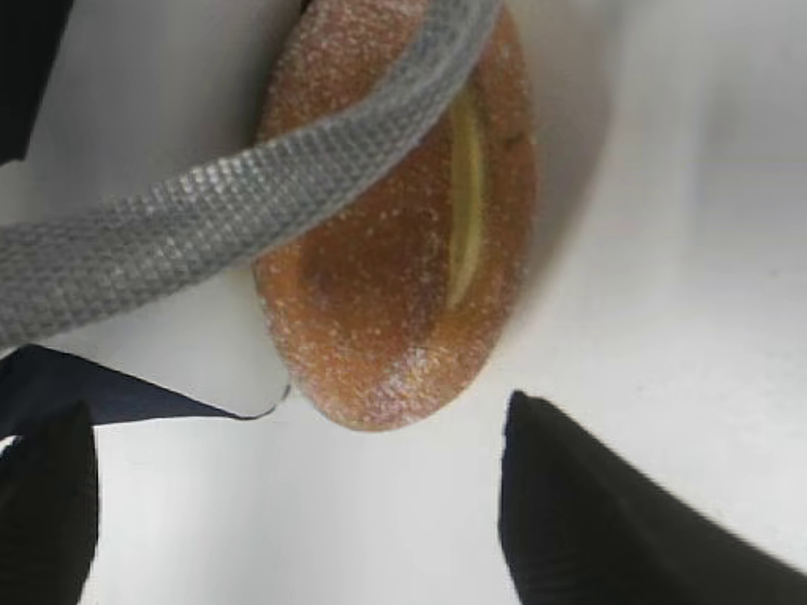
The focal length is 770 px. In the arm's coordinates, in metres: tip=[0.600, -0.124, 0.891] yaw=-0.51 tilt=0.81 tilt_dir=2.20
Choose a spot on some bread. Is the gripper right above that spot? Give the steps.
Bread: at (390, 301)
Where the gripper would land: (568, 357)
Offset right in the picture ~ -0.013 m
Offset up in the picture ~ 0.019 m
Picture right, in the arm's axes = (cos(yaw), sin(yaw)) = (cos(-0.51), sin(-0.51)) = (0.873, -0.488)
Picture up, in the arm's axes = (-sin(yaw), cos(yaw)) = (0.488, 0.873)
Move = offset right * picture right + offset up * picture up = -0.013 * (0.873, -0.488) + 0.019 * (0.488, 0.873) = (-0.002, 0.023) m
Target = tip + move = (0.600, -0.124) + (-0.002, 0.023) = (0.598, -0.101) m
Length of the move = sqrt((-0.002)**2 + 0.023**2) = 0.023 m
Lined up (within 0.02 m)? 0.023 >= 0.02, so no
